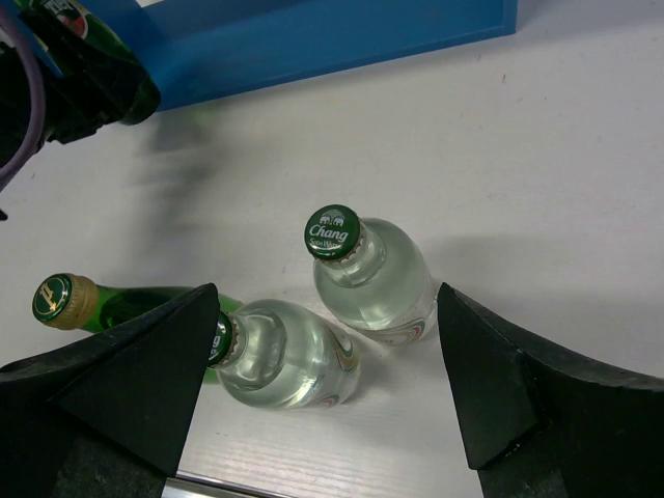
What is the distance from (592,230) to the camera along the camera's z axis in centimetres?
30.5

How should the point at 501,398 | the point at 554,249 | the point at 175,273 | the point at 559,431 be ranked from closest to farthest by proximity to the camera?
the point at 559,431 → the point at 501,398 → the point at 554,249 → the point at 175,273

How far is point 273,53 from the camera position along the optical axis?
472mm

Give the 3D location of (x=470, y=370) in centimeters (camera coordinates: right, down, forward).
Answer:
(3.5, 3.3, 10.9)

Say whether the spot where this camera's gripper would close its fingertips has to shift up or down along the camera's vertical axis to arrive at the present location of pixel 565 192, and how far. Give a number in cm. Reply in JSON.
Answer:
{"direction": "up", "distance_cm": 6.2}

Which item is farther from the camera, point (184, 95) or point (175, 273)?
point (184, 95)

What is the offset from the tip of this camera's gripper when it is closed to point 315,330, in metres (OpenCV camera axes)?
(-0.009, 0.030, 0.086)

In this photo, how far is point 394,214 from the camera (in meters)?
0.362

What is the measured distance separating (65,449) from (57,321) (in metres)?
0.159

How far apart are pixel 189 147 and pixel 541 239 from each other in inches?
15.24

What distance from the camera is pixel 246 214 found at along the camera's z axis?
0.416 metres

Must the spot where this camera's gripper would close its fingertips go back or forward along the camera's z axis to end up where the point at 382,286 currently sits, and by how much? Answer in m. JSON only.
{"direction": "forward", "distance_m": 0.065}

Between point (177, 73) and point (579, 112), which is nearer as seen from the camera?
point (579, 112)

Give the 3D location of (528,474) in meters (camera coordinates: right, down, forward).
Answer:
(0.036, 0.043, 0.077)

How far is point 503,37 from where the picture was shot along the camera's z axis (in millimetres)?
389

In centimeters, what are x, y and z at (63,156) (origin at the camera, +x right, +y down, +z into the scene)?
(-38.0, -12.5, 55.4)

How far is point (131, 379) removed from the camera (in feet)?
0.297

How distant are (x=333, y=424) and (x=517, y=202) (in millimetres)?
230

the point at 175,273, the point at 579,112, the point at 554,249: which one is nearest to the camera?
the point at 554,249

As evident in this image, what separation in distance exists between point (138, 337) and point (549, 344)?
9.4 cm

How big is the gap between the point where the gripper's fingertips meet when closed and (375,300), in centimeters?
7.5

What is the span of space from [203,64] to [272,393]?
443 millimetres

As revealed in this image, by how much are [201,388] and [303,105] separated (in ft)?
0.997

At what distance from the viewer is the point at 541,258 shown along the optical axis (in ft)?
1.017

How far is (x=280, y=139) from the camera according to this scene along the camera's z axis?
43.6 cm

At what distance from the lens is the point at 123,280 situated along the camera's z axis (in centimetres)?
44.0

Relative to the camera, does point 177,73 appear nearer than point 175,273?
No
